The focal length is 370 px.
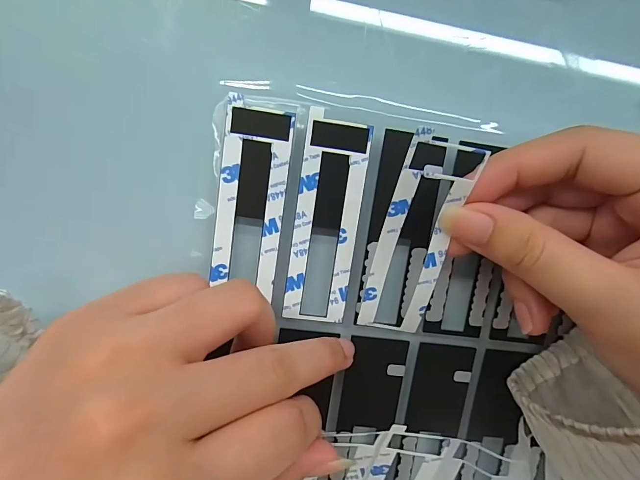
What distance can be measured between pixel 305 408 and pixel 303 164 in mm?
94

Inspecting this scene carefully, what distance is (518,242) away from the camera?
126mm

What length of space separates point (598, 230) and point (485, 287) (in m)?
0.049

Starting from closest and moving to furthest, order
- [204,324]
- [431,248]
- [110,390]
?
[110,390], [204,324], [431,248]

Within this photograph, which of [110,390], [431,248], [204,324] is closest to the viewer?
[110,390]

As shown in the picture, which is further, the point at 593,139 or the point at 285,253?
the point at 285,253

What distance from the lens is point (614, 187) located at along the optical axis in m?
0.120

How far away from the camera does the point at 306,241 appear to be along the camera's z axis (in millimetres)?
161

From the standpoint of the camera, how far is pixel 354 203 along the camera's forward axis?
16.0 centimetres

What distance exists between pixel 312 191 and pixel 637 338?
119mm

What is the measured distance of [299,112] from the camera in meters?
0.151

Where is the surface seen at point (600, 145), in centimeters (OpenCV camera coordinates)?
(9.0, -3.0, 11.8)

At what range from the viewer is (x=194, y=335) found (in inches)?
4.38

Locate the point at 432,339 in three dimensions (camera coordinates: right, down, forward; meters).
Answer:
(0.053, 0.046, 0.173)

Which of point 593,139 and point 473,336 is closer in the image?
point 593,139

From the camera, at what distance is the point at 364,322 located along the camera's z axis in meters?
0.167

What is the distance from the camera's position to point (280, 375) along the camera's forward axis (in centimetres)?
12.0

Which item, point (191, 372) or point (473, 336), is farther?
point (473, 336)

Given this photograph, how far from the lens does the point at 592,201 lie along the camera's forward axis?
0.453 ft

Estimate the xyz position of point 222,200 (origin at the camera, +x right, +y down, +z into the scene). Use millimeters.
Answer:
(-41, -16, 155)

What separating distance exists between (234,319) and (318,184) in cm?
6.8

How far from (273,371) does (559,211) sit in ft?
0.408

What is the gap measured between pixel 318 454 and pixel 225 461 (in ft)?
0.149
